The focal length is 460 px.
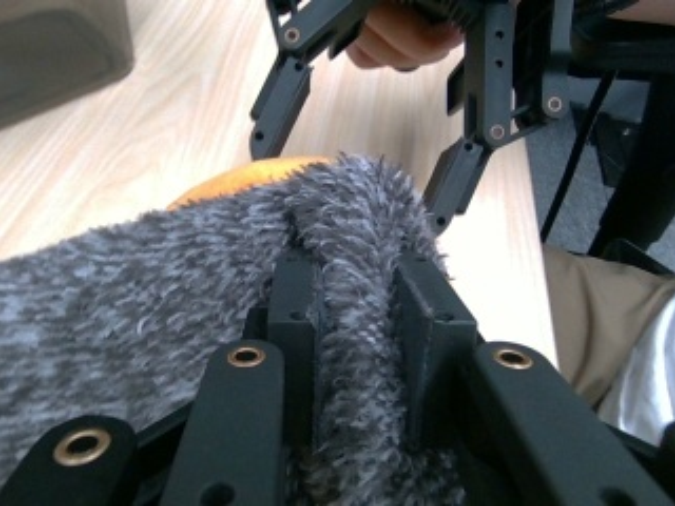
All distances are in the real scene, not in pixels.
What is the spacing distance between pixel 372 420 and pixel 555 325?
1.043 feet

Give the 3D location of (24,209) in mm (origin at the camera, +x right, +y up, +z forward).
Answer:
(-174, 24, 244)

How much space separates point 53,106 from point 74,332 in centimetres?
26.6

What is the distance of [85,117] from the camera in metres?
0.291

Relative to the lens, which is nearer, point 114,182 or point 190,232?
point 190,232

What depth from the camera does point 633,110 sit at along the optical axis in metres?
1.403

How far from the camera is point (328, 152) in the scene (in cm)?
29.3

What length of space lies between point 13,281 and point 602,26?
37.3 centimetres

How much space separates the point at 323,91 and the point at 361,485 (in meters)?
0.298

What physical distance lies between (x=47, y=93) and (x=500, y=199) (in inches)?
11.56

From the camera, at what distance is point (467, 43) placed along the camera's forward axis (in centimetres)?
17.1

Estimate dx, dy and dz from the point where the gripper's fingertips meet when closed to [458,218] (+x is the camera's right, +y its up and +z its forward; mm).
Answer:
(68, 28, 159)

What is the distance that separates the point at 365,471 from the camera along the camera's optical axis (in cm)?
7.4

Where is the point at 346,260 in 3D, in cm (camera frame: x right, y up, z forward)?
(0.2, -0.1, 8.9)

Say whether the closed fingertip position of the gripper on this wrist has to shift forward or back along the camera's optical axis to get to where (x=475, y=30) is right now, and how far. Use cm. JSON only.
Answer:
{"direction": "forward", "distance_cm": 5.3}

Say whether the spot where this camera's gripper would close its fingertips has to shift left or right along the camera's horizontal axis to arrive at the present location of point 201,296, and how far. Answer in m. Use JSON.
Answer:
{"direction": "left", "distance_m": 0.031}

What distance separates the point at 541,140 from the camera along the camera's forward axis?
1367mm

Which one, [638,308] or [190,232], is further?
[638,308]

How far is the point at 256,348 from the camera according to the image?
69mm

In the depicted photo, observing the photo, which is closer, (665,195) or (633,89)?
(665,195)

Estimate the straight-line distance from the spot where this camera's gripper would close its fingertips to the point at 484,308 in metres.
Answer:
0.146

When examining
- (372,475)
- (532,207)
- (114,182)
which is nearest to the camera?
(372,475)

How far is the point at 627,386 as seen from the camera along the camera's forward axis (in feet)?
1.030

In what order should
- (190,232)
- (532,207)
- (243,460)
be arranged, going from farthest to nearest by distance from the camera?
(532,207), (190,232), (243,460)

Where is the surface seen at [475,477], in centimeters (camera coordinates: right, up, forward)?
(2.0, -3.2, 6.6)

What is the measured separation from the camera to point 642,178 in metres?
0.454
